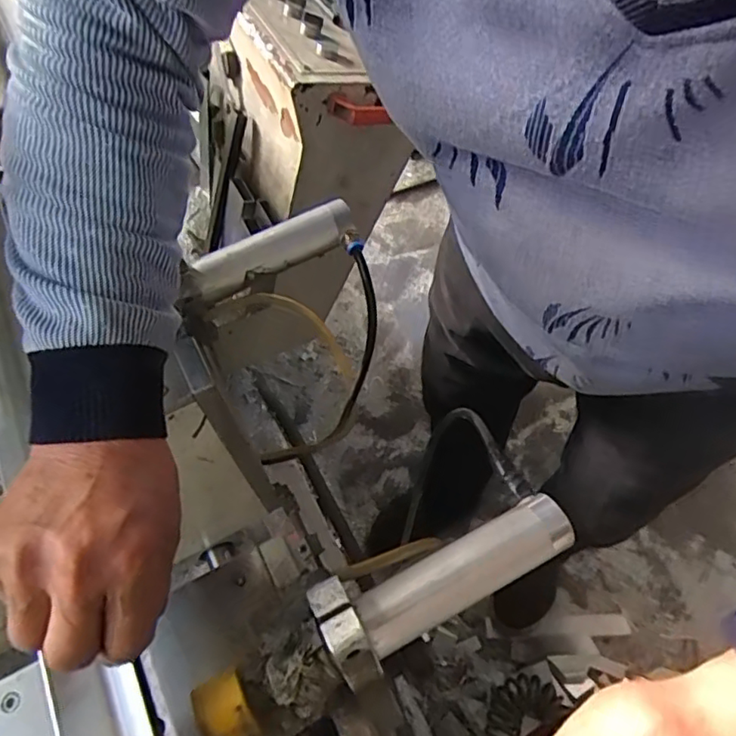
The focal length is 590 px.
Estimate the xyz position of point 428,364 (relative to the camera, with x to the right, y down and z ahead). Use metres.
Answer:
(0.088, -0.005, 0.863)

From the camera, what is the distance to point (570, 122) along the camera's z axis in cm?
23.0

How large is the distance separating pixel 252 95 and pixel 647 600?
1.146m

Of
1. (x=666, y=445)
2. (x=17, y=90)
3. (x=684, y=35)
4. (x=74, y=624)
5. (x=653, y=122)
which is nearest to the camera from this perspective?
(x=684, y=35)

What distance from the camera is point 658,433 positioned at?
2.100ft

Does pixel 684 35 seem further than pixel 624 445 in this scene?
No

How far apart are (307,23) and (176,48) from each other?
1.787 feet

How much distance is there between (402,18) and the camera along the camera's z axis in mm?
251

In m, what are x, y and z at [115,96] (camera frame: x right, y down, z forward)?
(-0.136, -0.147, 0.321)

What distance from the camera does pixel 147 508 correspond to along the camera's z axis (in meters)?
0.290

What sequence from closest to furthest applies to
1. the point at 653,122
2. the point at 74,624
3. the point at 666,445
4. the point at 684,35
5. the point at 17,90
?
the point at 684,35 < the point at 653,122 < the point at 74,624 < the point at 17,90 < the point at 666,445

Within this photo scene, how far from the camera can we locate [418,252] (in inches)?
62.49

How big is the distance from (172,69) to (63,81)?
0.191 ft

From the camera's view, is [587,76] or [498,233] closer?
[587,76]

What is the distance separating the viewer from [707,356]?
34.6 cm

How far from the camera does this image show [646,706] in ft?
0.762

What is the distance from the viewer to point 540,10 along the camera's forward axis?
202 mm

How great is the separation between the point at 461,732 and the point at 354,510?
45.3 cm

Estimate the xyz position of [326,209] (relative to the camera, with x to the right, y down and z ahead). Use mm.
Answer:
(-34, -130, 487)

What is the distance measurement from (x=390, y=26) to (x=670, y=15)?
121 mm

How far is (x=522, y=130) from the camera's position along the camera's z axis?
0.246 meters

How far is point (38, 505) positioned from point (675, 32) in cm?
31.3

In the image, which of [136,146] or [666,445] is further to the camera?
[666,445]
